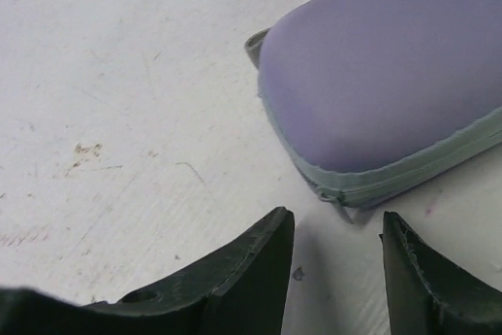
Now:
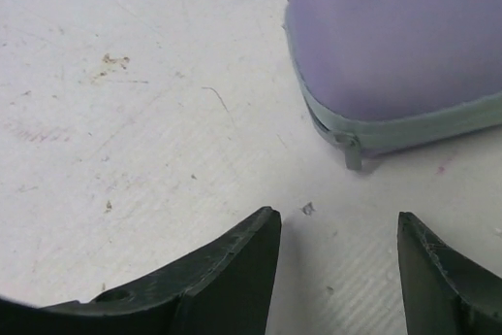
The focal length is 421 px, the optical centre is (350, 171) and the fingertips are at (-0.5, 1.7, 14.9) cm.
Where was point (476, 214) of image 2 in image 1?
[472, 252]
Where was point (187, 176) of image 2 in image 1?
[170, 257]
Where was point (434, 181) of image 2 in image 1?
[424, 223]
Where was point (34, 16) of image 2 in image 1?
[4, 118]
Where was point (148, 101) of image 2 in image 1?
[124, 185]
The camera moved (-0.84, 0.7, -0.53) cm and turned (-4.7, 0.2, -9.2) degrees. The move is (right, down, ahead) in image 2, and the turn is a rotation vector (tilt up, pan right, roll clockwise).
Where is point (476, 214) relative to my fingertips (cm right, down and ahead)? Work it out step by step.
Same point in image 1: (472, 252)
Lens distortion: small
With the camera's turn undone = (472, 252) rotated by (4.7, -0.2, 9.2) degrees = (457, 235)
Shift in y = 235 - 214 = 21 px
Pixels from centre = 235 - 171 = 64 px
Depth = (focal length * move down - pixels from centre * move ahead) / shift = (421 * 0.7 - 64 * (-0.53)) / 21 = (294.7 - (-33.92)) / 21 = 328.62 / 21 = 15.6 cm
Right of the camera = (x - centre x) * depth / focal length = (476 - 350) * 15.6 / 421 = 4.7 cm
Down from the camera = (y - centre y) * depth / focal length = (214 - 171) * 15.6 / 421 = 1.6 cm
Offset = (right, down, depth) - fingertips = (4.7, 1.6, 15.6) - (-0.5, 1.7, 14.9) = (5.2, -0.1, 0.7) cm
Would closing now pinch that exact spot? no
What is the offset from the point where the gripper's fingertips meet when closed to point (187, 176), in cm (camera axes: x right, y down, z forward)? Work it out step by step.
Same point in image 1: (170, 257)
Lens distortion: small
With the camera's turn undone = (170, 257) rotated by (4.7, -0.2, 9.2) degrees = (162, 192)
Shift in x = 162 - 187 = -25 px
Pixels from centre = 162 - 350 = -188 px
Depth = (focal length * move right - pixels from centre * move ahead) / shift = (421 * (-0.84) - (-188) * (-0.53)) / (-25) = (-353.64 - 99.64) / (-25) = -453.28 / (-25) = 18.1 cm
Right of the camera = (x - centre x) * depth / focal length = (187 - 350) * 18.1 / 421 = -7.0 cm
Down from the camera = (y - centre y) * depth / focal length = (176 - 171) * 18.1 / 421 = 0.2 cm
Offset = (right, down, depth) - fingertips = (-7.0, 0.2, 18.1) - (-0.5, 1.7, 14.9) = (-6.5, -1.5, 3.2) cm
Would closing now pinch that exact spot? no
